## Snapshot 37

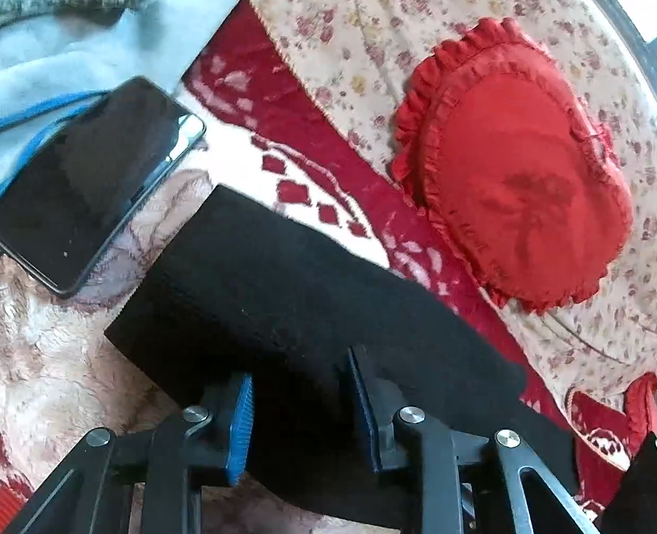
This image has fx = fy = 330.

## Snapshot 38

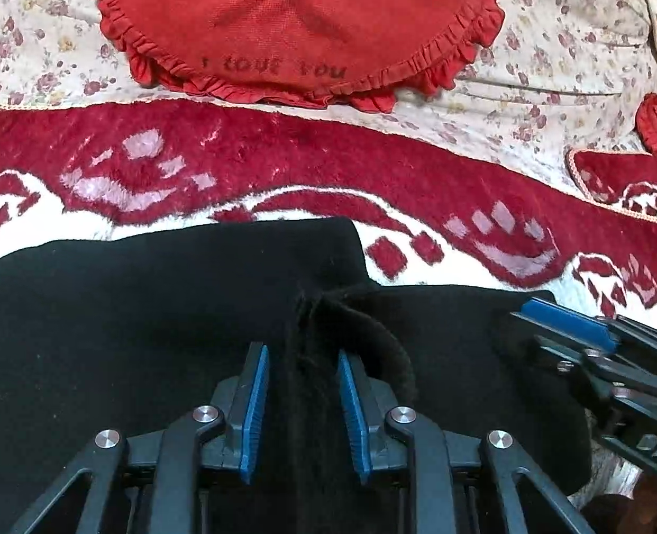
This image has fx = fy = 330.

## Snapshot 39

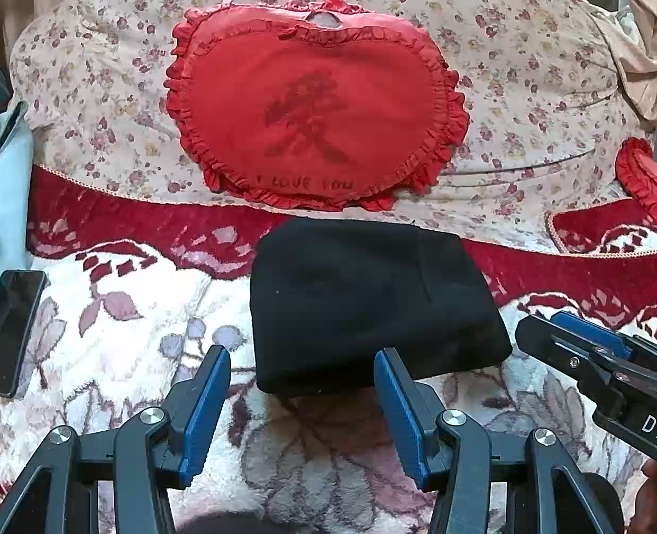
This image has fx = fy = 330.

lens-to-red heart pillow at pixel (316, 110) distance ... 383 mm
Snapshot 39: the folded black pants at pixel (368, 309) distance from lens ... 239 mm
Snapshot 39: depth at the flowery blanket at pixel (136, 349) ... 243 mm
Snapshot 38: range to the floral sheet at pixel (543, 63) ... 346 mm
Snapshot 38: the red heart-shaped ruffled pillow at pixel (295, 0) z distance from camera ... 204 mm
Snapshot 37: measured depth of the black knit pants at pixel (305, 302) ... 147 mm
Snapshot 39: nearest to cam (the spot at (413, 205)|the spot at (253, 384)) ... The spot at (253, 384)
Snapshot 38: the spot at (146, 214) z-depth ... 156 mm
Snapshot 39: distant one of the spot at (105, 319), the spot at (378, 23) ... The spot at (378, 23)
